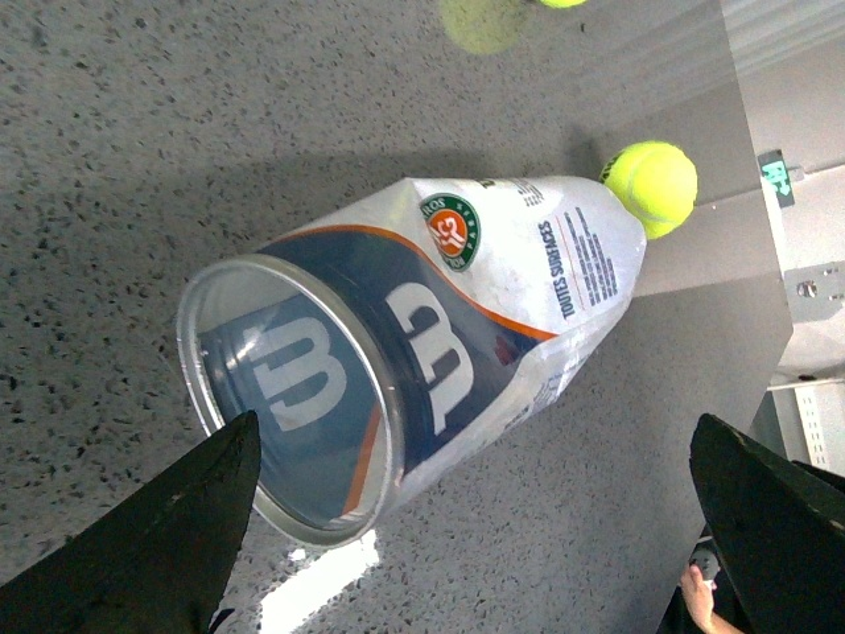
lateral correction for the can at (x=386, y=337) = left
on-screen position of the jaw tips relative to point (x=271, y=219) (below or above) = below
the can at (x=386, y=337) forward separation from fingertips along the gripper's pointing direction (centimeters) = 2.7
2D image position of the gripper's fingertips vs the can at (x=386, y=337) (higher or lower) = lower
